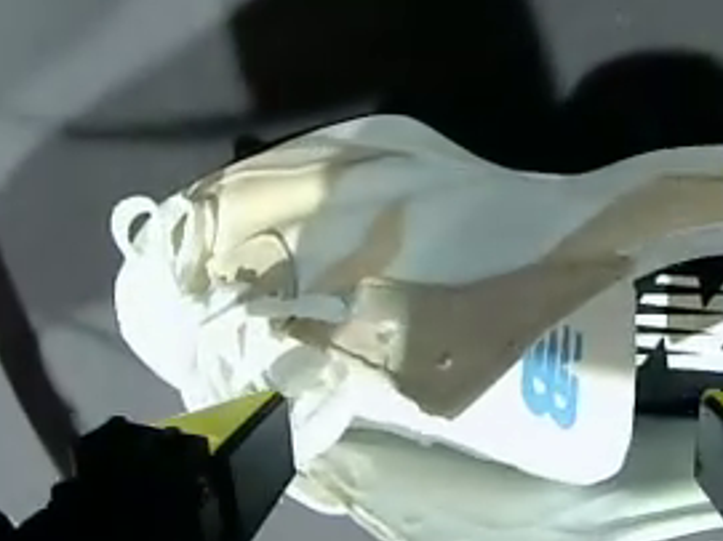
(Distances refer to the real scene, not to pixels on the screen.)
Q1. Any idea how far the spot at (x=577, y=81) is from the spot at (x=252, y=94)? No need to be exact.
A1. 13 centimetres

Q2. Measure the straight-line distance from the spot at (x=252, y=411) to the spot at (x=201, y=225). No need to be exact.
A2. 9 centimetres

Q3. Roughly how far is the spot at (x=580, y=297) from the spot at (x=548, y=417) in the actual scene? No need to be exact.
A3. 3 centimetres

